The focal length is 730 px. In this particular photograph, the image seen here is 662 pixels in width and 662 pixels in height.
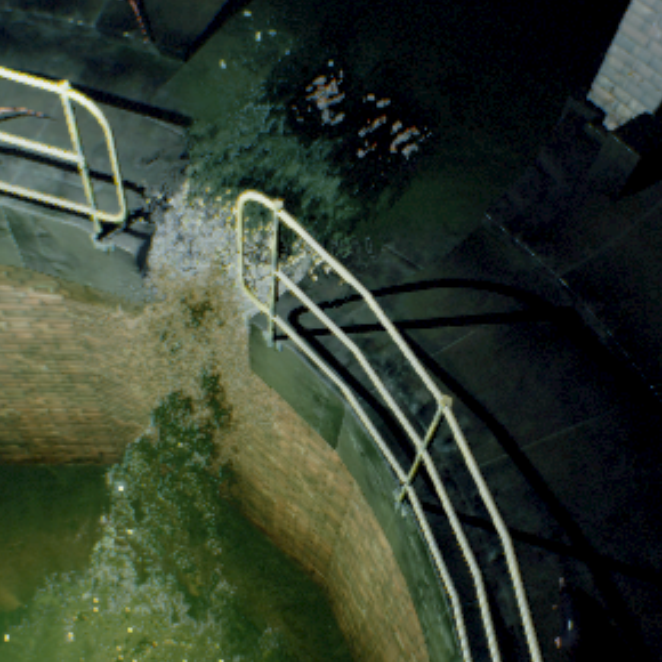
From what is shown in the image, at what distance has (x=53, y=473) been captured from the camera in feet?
32.4

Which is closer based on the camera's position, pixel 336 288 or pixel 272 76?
pixel 336 288

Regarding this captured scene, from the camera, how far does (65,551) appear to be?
12.4 metres

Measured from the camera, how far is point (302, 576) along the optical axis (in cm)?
929

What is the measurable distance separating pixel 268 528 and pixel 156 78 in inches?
208

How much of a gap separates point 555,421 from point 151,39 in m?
4.58

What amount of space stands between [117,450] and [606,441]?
6.50 m

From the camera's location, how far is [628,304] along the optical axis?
5345mm

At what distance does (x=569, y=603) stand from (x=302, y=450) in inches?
127

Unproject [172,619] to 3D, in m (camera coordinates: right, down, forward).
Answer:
(-2.97, 5.57, 13.98)

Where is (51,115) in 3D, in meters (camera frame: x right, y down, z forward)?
(-2.10, -1.62, 6.02)

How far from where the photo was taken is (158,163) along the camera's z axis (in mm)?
5936

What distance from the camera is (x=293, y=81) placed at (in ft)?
22.7

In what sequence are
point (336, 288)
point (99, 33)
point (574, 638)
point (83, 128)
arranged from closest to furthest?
point (574, 638) → point (336, 288) → point (83, 128) → point (99, 33)

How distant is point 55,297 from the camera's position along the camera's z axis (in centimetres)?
686

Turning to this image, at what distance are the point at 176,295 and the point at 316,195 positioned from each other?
1383 millimetres

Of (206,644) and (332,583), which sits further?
(206,644)

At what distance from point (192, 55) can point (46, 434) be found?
4.83 metres

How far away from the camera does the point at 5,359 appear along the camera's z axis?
7.66 m

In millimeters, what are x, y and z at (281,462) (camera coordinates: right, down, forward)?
(-454, 1331, 7275)

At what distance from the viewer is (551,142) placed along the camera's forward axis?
240 inches

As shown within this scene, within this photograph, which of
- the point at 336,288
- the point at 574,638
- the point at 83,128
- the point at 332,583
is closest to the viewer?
the point at 574,638

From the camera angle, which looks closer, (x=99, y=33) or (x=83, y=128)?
(x=83, y=128)
